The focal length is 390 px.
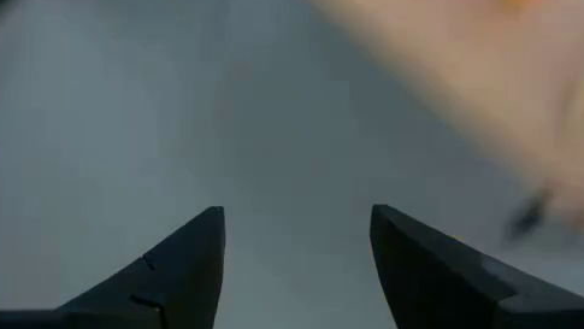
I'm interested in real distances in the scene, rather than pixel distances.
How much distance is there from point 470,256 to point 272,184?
331 mm

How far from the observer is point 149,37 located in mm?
479

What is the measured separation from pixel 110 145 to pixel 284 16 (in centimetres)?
25.6

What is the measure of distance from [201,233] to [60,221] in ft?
1.491

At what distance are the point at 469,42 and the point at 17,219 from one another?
20.76 inches

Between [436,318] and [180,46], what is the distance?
17.91 inches

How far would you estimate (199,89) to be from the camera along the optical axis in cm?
44.7

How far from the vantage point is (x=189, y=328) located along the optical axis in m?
0.071

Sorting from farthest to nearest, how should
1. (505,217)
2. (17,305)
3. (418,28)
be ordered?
(17,305) > (505,217) > (418,28)

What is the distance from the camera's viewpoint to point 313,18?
431 mm

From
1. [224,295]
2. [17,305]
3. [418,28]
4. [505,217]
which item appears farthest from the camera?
[17,305]

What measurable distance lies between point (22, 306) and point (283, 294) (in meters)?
0.322

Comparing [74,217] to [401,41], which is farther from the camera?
[74,217]

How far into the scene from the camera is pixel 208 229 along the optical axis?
87 mm

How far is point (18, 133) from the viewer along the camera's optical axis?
0.499 meters

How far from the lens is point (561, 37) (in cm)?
22.9

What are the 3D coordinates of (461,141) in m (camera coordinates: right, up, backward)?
(0.156, 0.021, -0.370)

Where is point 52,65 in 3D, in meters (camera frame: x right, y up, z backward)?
(-0.325, 0.134, -0.509)

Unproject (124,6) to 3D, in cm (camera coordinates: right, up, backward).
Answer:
(-22.0, 20.7, -49.9)

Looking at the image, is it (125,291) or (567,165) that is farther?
(567,165)

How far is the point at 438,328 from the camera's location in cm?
7.7

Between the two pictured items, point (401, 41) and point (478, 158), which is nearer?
point (401, 41)

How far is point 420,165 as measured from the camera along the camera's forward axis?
0.374 meters
